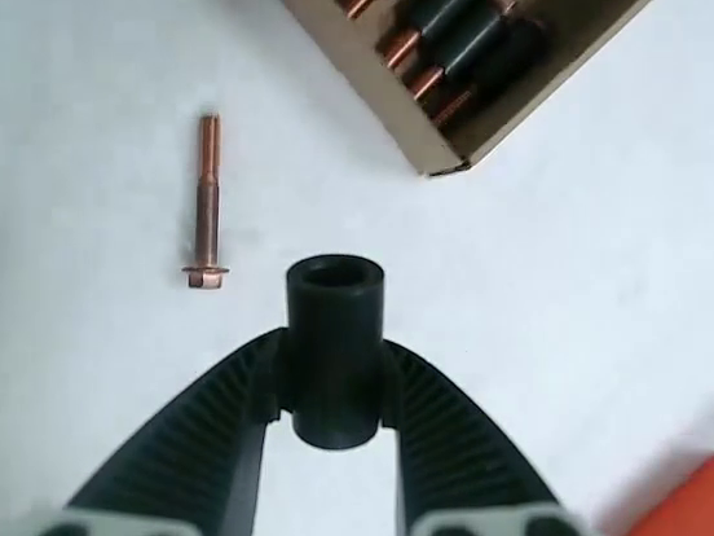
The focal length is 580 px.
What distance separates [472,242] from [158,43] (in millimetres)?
165

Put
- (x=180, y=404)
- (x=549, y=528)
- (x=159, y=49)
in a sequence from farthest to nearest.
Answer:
(x=159, y=49), (x=180, y=404), (x=549, y=528)

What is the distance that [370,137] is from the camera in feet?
0.871

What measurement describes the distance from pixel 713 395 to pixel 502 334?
0.126 meters

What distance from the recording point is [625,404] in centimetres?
30.4

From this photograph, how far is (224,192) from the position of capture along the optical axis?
257mm

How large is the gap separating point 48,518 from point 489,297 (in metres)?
0.233

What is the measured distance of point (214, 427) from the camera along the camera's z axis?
0.101 meters

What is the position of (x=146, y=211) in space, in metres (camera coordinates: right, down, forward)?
(-0.091, -0.024, 0.252)

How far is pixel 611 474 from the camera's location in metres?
0.307

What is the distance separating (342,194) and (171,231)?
3.04 inches

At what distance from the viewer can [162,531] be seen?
0.246 feet

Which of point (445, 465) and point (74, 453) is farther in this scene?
point (74, 453)

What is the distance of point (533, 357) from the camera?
29.2 centimetres

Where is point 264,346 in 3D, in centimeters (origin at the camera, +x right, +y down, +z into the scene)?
(-2.1, 1.7, 12.9)

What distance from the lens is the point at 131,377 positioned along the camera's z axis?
0.848ft

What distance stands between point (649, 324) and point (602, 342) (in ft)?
0.090

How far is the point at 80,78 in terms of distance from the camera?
0.241m

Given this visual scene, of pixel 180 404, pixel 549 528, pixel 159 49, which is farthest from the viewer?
pixel 159 49

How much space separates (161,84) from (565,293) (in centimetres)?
21.2

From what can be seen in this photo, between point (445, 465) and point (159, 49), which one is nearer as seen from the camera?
point (445, 465)

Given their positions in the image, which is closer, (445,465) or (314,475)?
(445,465)

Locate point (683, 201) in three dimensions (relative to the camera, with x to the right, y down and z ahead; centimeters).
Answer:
(16.4, -3.3, 29.5)
